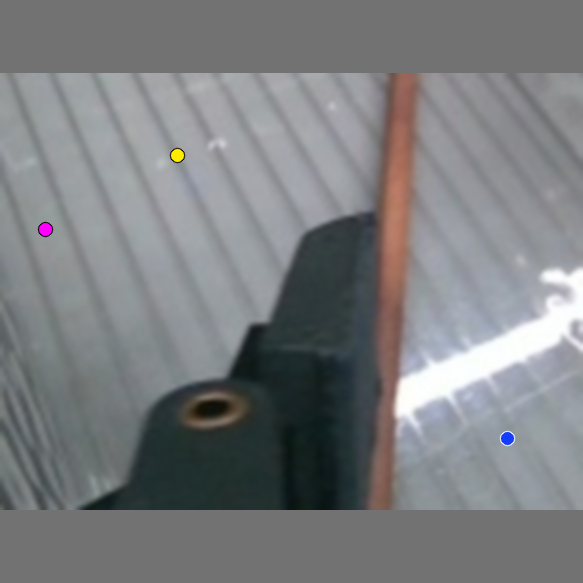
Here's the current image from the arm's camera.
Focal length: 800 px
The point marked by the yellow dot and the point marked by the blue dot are 4 inches apart.
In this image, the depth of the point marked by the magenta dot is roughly 8 inches.
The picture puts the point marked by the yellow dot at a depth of 9 inches.
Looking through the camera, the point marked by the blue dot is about 7 inches away.
